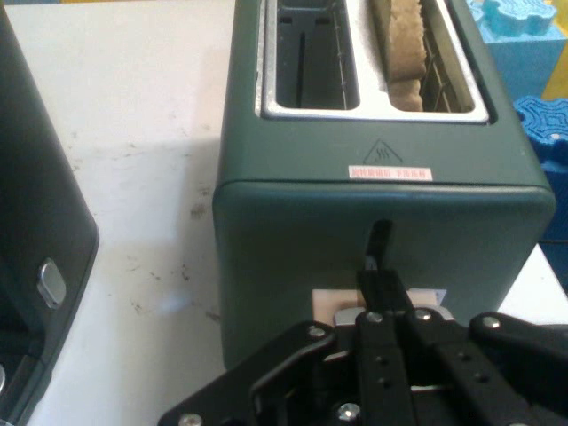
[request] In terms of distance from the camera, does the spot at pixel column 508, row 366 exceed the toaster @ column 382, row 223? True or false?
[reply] false
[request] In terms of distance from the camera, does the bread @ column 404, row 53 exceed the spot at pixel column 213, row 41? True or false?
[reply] false
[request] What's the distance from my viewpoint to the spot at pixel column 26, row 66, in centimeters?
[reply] 26.7 centimeters
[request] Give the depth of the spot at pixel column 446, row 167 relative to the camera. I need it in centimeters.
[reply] 19.8 centimeters
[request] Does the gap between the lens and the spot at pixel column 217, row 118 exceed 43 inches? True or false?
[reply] false
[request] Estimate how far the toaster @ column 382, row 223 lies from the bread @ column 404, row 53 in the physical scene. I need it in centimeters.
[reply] 7.5 centimeters
